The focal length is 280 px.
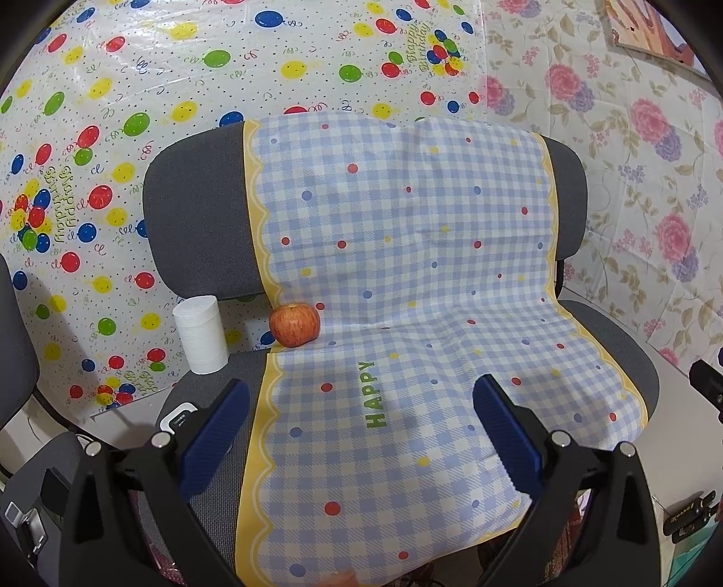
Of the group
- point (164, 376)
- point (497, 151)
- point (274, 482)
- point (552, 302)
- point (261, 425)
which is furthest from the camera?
point (164, 376)

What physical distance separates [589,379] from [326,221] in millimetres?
481

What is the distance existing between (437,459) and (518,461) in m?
0.219

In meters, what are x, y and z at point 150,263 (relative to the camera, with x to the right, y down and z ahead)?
(-0.406, -0.080, 0.423)

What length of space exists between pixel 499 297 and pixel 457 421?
31.9 centimetres

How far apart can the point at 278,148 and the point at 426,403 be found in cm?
40.3

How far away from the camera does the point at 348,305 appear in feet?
1.557

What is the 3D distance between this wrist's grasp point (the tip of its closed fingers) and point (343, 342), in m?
0.304

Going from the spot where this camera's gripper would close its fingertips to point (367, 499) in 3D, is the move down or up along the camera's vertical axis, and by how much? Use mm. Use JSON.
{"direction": "down", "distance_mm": 156}

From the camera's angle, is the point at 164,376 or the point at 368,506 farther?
the point at 164,376

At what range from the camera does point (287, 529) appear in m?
0.194

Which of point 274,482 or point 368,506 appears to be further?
point 274,482

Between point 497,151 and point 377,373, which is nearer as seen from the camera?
point 377,373

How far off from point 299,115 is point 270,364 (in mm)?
388

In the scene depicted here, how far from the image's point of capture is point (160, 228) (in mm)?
339

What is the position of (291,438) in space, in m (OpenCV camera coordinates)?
(-0.080, 0.155, 0.290)

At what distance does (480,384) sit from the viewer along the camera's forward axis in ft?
0.341

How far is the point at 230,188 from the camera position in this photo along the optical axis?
0.351m

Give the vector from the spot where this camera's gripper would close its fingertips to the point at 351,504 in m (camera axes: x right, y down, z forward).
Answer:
(-0.008, 0.159, 0.089)

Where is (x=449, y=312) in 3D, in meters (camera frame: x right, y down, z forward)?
(0.163, 0.014, 0.493)

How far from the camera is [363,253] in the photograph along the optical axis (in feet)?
1.383

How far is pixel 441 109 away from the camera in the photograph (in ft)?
1.877

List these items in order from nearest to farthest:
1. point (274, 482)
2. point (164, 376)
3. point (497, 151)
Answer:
1. point (274, 482)
2. point (497, 151)
3. point (164, 376)

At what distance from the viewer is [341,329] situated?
487mm

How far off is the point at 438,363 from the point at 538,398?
155 mm

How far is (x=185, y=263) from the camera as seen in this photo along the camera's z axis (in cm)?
36.8

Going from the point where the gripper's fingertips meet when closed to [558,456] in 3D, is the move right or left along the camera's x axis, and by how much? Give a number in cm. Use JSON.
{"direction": "right", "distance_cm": 5.6}
